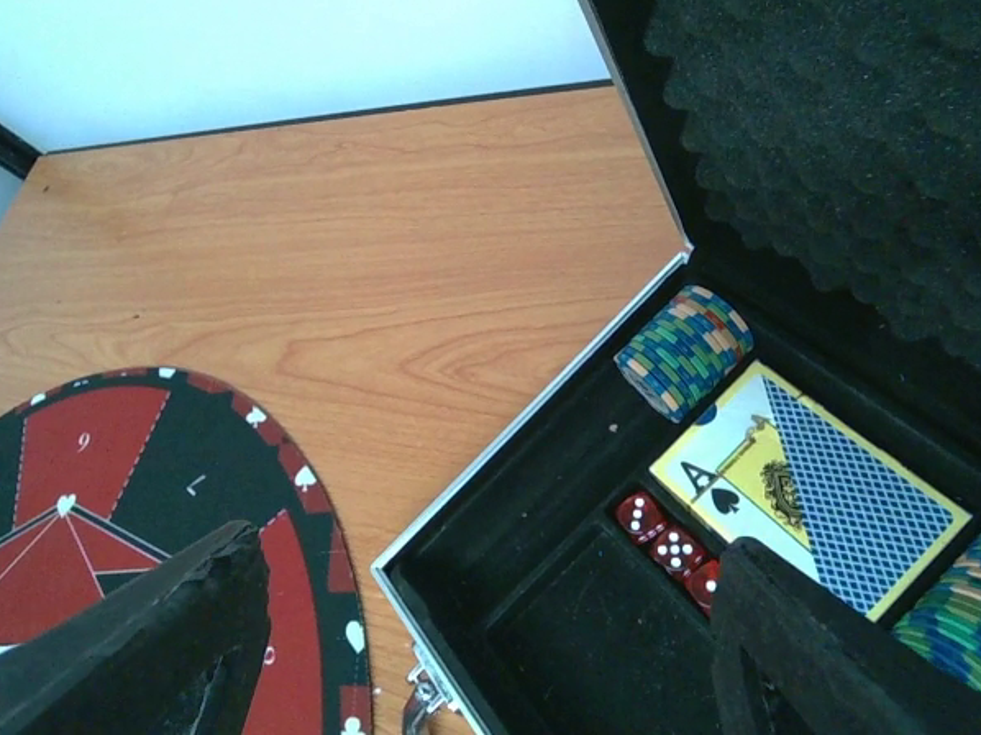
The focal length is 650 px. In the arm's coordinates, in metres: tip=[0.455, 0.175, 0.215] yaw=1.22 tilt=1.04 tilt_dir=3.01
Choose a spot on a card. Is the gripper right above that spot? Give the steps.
Card: at (770, 468)
Where the gripper would land: (670, 643)
Gap right in the image ≈ 0.049 m
Gap up in the image ≈ 0.059 m
Image right, in the arm's axes = (cos(yaw), sin(yaw)) = (cos(1.22), sin(1.22)) = (0.344, 0.939)
Image up, in the arm's axes = (-sin(yaw), cos(yaw)) = (-0.939, 0.344)
Move = gap right × image right + gap up × image up = 0.049 × (0.344, 0.939) + 0.059 × (-0.939, 0.344) = (-0.039, 0.066) m
Goal = tip + move = (0.455, 0.175) + (-0.039, 0.066) = (0.416, 0.241) m
Length of the move = √((-0.039)² + 0.066²) = 0.077 m
Lined up (within 0.02 m)? 0.077 ≥ 0.02, so no
